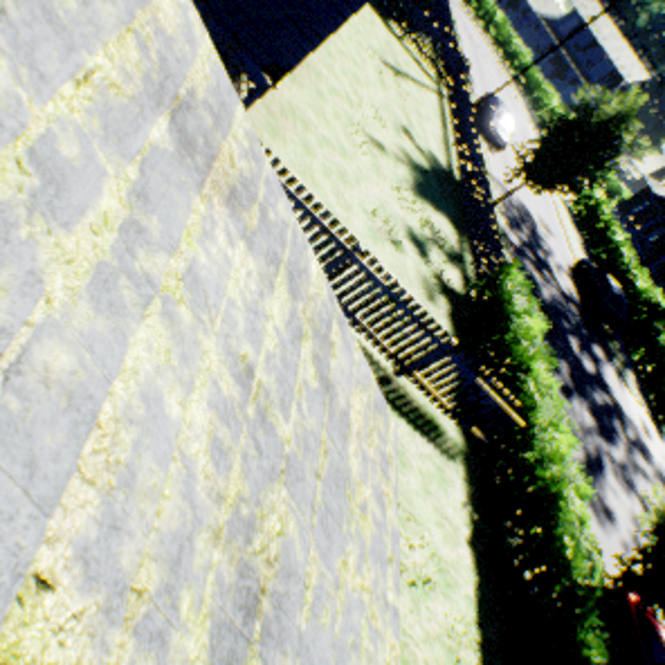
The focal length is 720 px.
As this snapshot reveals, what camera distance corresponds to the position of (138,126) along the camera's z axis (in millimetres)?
2747

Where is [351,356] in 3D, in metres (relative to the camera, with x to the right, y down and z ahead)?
(0.12, 0.14, 4.78)

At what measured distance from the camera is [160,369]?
248 cm

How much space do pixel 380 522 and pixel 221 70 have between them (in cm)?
279

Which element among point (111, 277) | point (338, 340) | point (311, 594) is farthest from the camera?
point (338, 340)

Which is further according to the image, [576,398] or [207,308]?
[576,398]

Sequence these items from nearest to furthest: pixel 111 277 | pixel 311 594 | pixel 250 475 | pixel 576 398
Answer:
1. pixel 111 277
2. pixel 250 475
3. pixel 311 594
4. pixel 576 398

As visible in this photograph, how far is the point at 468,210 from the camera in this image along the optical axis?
2832 centimetres

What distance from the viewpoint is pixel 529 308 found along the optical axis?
22032mm

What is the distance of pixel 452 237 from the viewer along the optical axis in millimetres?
25675

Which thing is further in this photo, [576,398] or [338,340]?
[576,398]

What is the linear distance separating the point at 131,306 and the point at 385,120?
83.4 ft

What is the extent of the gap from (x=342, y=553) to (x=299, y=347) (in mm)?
1076

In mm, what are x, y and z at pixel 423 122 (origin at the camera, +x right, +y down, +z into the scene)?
(3930, -9263, 31197)

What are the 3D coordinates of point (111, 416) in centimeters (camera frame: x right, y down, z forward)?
(-67, 25, 215)

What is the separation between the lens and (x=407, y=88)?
106ft

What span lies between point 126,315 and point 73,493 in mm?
658

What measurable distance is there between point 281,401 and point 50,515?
5.60ft

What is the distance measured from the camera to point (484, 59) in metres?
59.5

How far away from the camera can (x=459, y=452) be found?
1706 cm

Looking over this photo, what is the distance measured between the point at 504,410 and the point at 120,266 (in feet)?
50.5

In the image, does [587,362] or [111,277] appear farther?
[587,362]

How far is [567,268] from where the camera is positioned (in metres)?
39.7
